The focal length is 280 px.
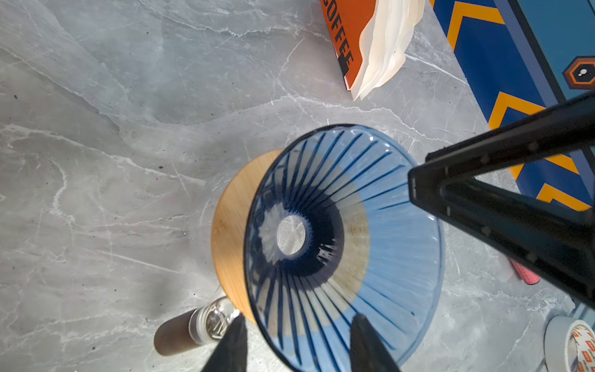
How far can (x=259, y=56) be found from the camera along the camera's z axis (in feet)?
1.028

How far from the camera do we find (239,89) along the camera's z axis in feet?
0.980

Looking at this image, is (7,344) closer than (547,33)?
Yes

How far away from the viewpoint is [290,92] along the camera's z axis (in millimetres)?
322

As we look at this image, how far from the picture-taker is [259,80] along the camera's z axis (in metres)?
0.309

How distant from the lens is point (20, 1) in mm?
236

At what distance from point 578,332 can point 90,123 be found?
68.4 centimetres

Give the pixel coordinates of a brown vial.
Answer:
(186, 335)

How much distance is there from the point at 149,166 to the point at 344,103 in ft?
0.740

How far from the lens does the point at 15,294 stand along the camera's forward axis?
0.698 feet

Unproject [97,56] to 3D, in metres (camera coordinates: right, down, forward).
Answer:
(-0.181, -0.110, 0.253)

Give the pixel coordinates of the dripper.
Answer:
(344, 254)

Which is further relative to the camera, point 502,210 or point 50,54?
point 50,54

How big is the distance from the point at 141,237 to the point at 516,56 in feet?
1.869

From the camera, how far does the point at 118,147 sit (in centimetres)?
25.0

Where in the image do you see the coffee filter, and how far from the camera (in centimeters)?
[390,8], 26.7 centimeters

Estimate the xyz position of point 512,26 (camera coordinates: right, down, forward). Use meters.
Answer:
(0.336, -0.233, 0.426)

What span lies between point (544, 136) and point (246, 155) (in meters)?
0.243

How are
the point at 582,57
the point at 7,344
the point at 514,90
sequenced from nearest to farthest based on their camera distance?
the point at 7,344, the point at 582,57, the point at 514,90

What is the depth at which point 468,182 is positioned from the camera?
128mm
